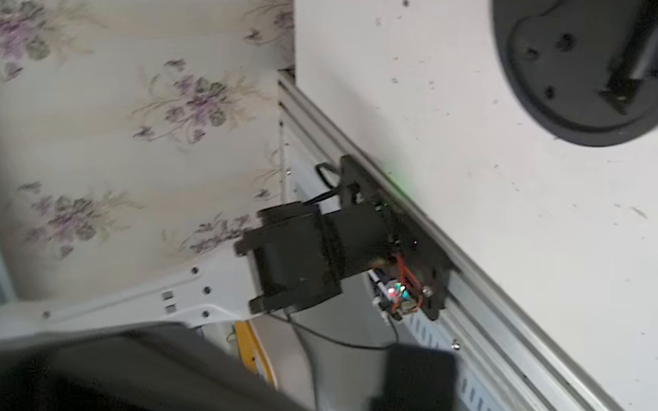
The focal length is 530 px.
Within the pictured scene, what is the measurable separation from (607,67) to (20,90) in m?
0.622

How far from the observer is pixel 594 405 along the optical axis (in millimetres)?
326

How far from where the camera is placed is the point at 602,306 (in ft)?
0.994

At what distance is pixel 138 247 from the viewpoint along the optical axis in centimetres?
78.8

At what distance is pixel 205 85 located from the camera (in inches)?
28.02

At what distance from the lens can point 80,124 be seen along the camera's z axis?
0.672m

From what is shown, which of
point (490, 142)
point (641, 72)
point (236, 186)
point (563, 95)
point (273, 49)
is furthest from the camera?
point (236, 186)

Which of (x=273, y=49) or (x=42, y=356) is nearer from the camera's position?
(x=42, y=356)

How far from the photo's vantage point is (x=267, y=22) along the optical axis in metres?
0.701

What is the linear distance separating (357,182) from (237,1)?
28.5 cm

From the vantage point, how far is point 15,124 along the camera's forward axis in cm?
64.4

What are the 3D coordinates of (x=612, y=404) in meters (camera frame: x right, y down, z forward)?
(0.179, 0.116, 0.315)

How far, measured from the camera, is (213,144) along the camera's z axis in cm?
75.8

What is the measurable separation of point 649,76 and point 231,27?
57.4 cm

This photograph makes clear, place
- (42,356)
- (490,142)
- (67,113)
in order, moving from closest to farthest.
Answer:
(42,356)
(490,142)
(67,113)

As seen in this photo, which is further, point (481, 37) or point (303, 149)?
point (303, 149)

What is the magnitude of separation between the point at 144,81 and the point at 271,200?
0.255m

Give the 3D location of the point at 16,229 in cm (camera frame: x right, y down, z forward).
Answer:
(-38.1, 2.6, 70.5)

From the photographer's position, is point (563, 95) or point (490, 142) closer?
point (563, 95)

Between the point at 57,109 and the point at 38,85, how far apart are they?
0.033 m

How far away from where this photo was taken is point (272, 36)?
713 mm

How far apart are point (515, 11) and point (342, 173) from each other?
0.352 meters

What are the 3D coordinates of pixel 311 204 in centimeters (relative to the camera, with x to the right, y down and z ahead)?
(-1.2, -0.2, 49.3)
